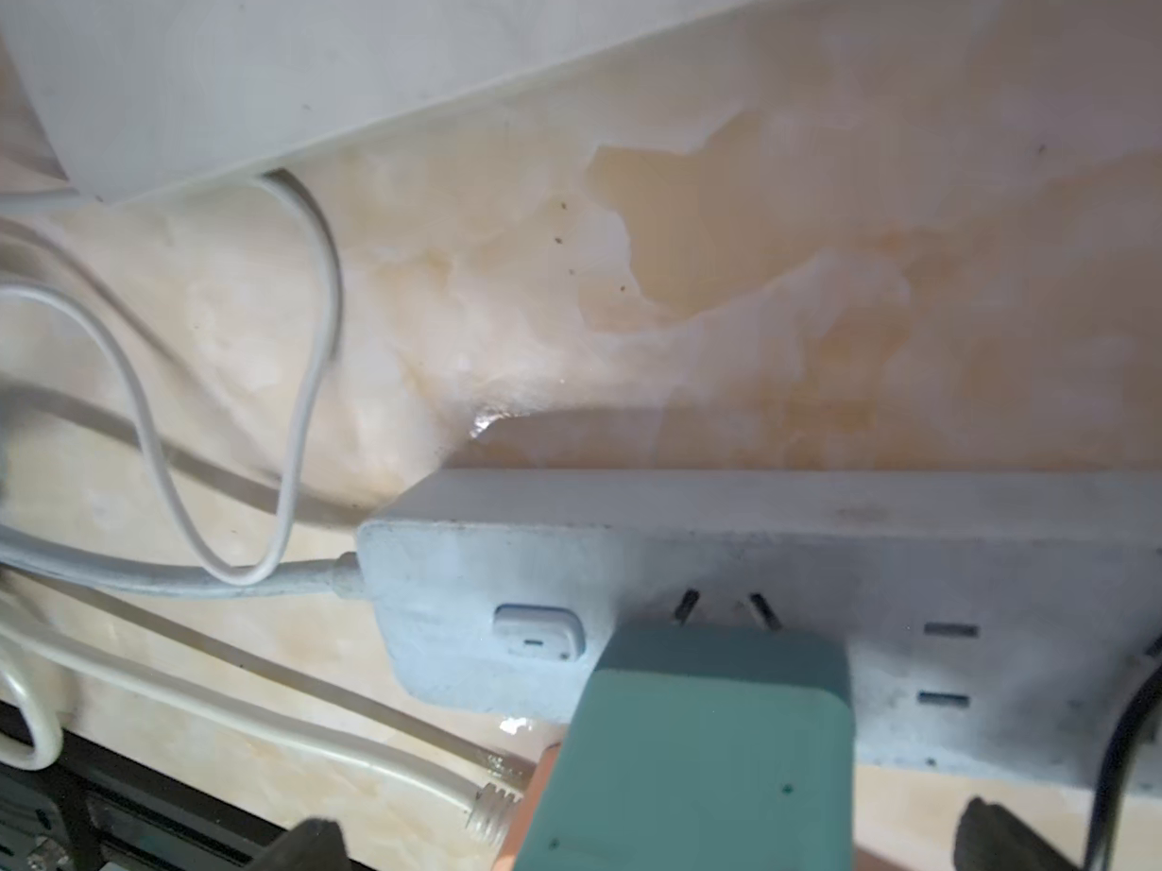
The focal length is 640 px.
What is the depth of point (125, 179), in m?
0.12
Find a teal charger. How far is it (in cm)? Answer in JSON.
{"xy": [684, 859], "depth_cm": 7.4}
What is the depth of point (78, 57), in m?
0.12
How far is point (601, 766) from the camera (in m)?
0.09
